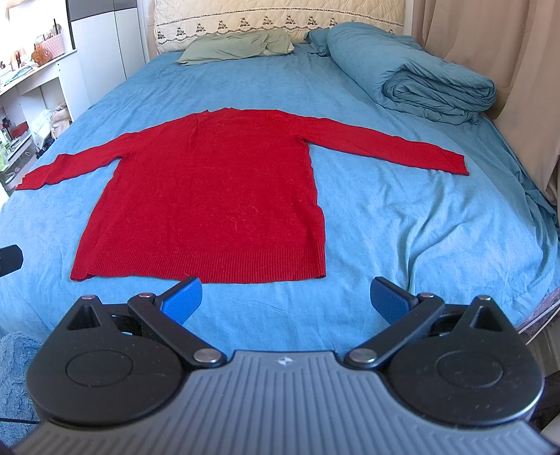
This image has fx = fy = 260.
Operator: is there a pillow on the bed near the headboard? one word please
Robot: yes
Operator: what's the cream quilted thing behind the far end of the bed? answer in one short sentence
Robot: it's the headboard of the bed.
Operator: Relative to the camera, is the flat red sweater seen at (209, 196) farther off than pixel (348, 46)? Yes or no?
Robot: no
Operator: Please report the distance between the lens and pixel (166, 343). (in cm) Just the number.
Robot: 6.3
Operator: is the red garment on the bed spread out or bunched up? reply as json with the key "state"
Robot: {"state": "spread out"}
